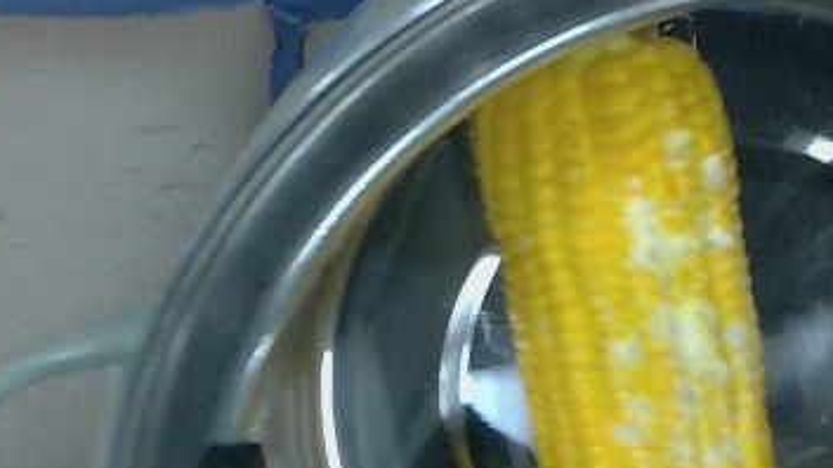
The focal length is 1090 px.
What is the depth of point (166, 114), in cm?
29.4
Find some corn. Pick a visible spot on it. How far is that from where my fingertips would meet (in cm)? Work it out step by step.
Where the fingertips would meet: pixel (591, 466), depth ≈ 16.0 cm
Corn: pixel (607, 169), depth ≈ 20.3 cm
Forward = object depth − fingertip depth = 20.3 − 16.0 = 4.3 cm
Right of the fingertips ≈ 0.6 cm
Down from the fingertips ≈ -4.0 cm
Distance = √(forward² + right² + down²) = √(4.3² + 0.6² + (-4.0)²) = 5.9 cm
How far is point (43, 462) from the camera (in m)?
0.306
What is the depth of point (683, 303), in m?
0.209
